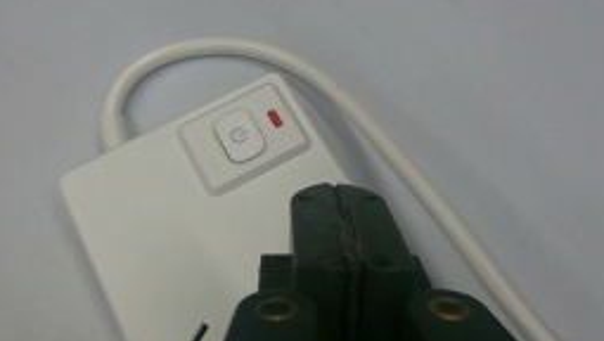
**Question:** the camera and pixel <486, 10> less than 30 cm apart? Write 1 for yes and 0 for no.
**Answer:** 1

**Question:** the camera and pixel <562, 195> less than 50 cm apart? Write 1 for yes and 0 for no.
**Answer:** 1

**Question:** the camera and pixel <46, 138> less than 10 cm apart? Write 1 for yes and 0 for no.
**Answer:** 0

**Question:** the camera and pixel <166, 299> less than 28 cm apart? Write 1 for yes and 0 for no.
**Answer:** 1

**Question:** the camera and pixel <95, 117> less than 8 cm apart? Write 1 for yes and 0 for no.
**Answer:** 0

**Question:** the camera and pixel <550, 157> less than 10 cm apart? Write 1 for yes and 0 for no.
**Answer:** 0

